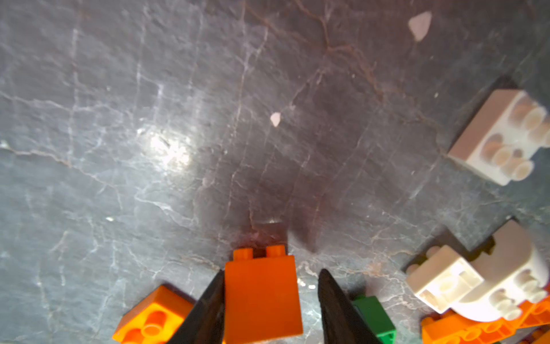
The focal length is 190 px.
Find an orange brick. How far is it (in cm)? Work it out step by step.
Position in the image: (262, 300)
Edges: (225, 298), (297, 289)
Apparent size = √((297 - 225)² + (298 - 289)²) = 73 px
Real size ≈ 3.2 cm
Depth = focal length · real size / apparent size = 190 · 3.2 / 73 = 8.3 cm
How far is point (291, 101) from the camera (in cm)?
7.6
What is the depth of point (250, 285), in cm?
8.5
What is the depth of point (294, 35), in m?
0.068
